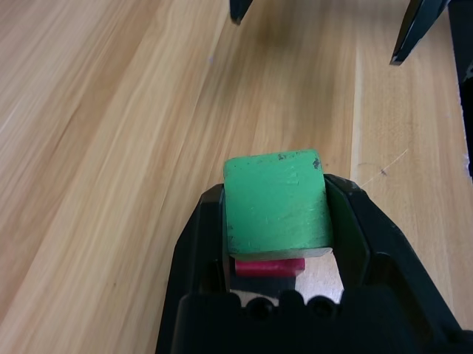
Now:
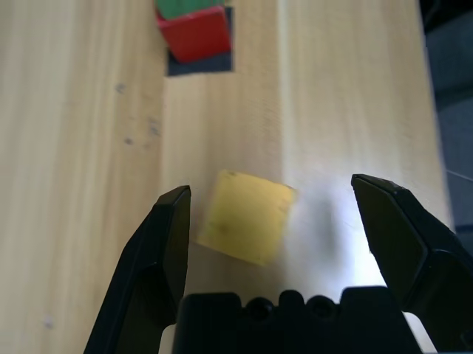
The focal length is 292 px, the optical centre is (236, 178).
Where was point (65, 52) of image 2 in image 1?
[113, 221]
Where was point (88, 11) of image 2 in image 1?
[147, 183]
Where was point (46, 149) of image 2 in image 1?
[62, 333]
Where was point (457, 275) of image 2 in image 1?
on the gripper
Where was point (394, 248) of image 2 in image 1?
on the gripper
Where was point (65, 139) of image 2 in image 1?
[85, 326]
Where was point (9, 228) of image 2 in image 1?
out of view
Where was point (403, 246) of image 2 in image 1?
on the gripper
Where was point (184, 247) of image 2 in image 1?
on the gripper
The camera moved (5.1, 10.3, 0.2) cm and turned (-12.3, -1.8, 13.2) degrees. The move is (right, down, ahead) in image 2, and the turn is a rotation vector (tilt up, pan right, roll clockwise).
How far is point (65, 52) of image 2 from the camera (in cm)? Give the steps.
Same point in image 1: (113, 221)
Lens distortion: small
With the camera's turn undone = (113, 221) rotated by (12.3, 1.8, -13.2) degrees = (131, 183)
Shift in y = 183 - 52 = 131 px
Pixels from centre = 183 - 178 = 5 px
Depth = (focal length * move down - pixels from centre * move ahead) / shift = (292 * 10.3 - 5 * 0.2) / 131 = (3007.6 - 1) / 131 = 3006.6 / 131 = 23.0 cm
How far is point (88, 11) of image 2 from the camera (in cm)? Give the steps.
Same point in image 1: (147, 183)
Lens distortion: small
With the camera's turn undone = (147, 183) rotated by (12.3, 1.8, -13.2) degrees = (152, 140)
Shift in y = 140 - 11 = 129 px
Pixels from centre = 140 - 178 = -38 px
Depth = (focal length * move down - pixels from centre * move ahead) / shift = (292 * 10.3 - (-38) * 0.2) / 129 = (3007.6 - (-7.6)) / 129 = 3015.2 / 129 = 23.4 cm
